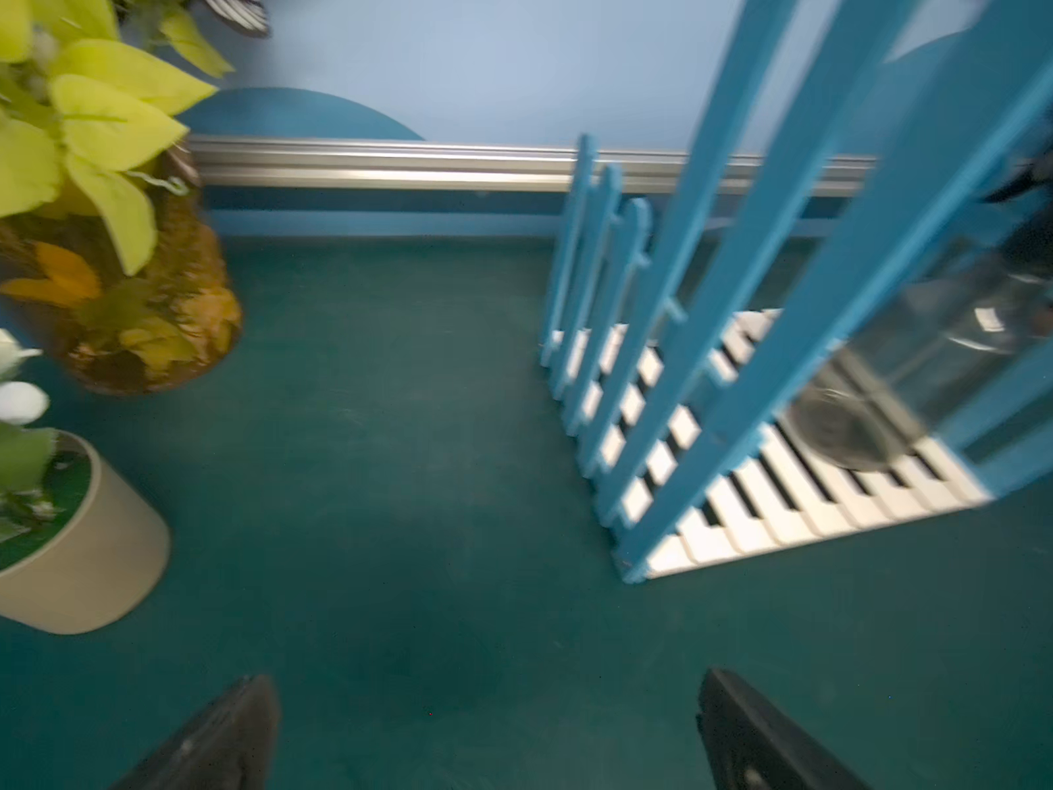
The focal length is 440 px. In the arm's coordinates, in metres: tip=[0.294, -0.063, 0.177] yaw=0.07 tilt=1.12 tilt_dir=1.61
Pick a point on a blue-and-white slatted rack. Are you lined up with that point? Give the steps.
Blue-and-white slatted rack: pixel (673, 390)
Where the gripper would land if lowered vertically: (465, 735)
Gap right in the picture ≈ 0.085 m
Gap up in the picture ≈ 0.111 m
Picture right, in the arm's axes = (cos(yaw), sin(yaw)) = (cos(0.07), sin(0.07)) = (0.998, 0.070)
Picture up, in the arm's axes = (-sin(yaw), cos(yaw)) = (-0.070, 0.998)
Move = gap right × picture right + gap up × picture up = 0.085 × (0.998, 0.070) + 0.111 × (-0.070, 0.998) = (0.077, 0.117) m
Target = tip + move = (0.294, -0.063) + (0.077, 0.117) = (0.371, 0.054) m
Distance to move = √(0.077² + 0.117²) = 0.140 m
Lined up (within 0.02 m)? 0.140 ≥ 0.02, so no
